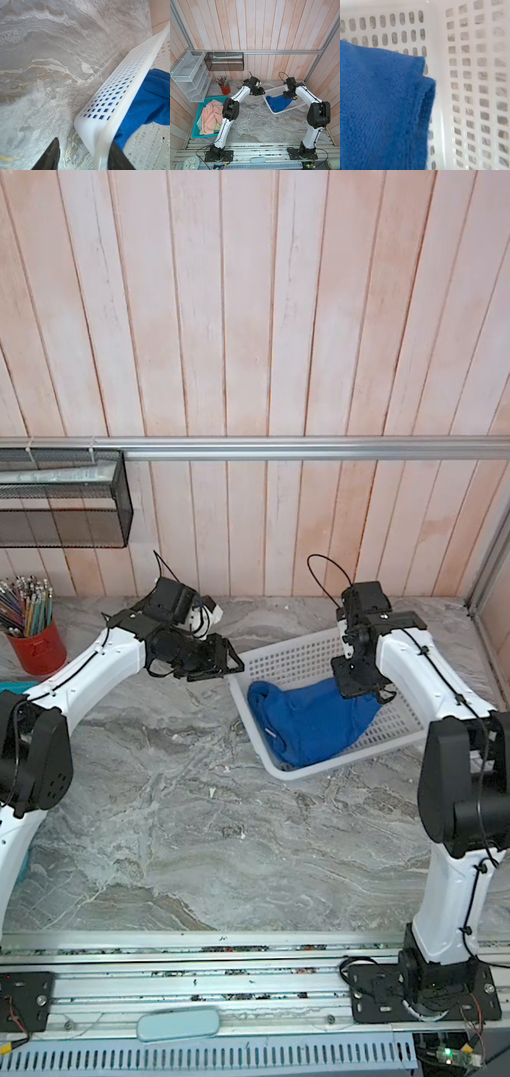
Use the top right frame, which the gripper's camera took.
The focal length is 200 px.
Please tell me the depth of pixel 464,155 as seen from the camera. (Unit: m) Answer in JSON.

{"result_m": 0.21}

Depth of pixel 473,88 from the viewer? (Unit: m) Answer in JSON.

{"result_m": 0.19}

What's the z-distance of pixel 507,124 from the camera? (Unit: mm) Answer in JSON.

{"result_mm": 167}

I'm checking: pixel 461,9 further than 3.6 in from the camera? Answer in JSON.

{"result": true}

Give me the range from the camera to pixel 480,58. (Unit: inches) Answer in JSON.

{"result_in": 7}

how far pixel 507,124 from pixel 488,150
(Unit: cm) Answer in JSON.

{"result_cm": 3}

